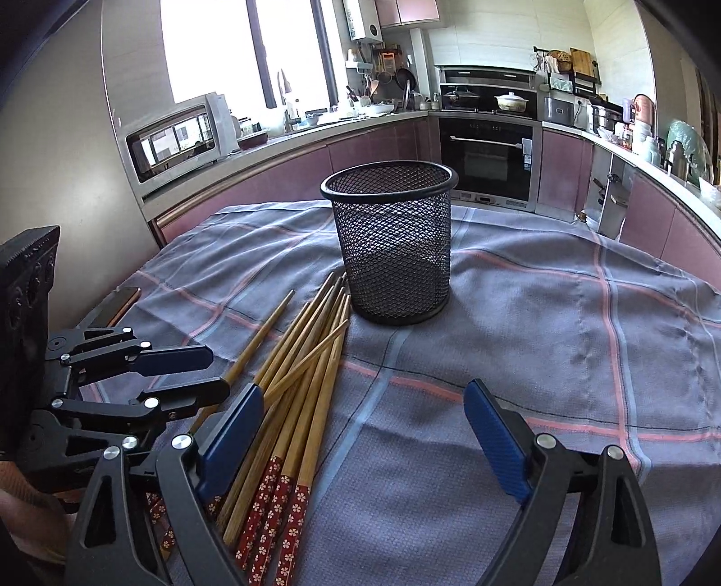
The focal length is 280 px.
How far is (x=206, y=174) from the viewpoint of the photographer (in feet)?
1.884

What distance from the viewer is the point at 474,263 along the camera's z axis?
9.26 inches

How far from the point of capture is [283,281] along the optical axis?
0.848 ft

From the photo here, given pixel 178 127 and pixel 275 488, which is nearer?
pixel 275 488

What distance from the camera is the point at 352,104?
1754 millimetres

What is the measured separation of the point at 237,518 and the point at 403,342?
0.150 meters

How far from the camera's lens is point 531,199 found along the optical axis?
1815 millimetres

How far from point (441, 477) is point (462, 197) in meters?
2.444

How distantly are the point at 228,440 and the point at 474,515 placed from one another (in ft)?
0.369

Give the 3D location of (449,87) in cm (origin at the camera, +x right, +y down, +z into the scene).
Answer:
(78.9, -203.0, 179.6)

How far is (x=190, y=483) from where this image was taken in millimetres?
53

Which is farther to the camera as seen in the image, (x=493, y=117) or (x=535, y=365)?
(x=493, y=117)

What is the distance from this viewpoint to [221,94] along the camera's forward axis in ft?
2.112

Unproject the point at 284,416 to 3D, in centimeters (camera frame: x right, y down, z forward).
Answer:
(-4.6, 6.1, 15.1)

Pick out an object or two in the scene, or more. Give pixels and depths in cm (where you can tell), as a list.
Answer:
- dark phone (116, 306)
- table (541, 338): 16.4 cm

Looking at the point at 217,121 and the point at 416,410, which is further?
the point at 217,121

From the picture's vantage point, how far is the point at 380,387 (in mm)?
162

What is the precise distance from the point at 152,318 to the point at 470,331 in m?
0.320
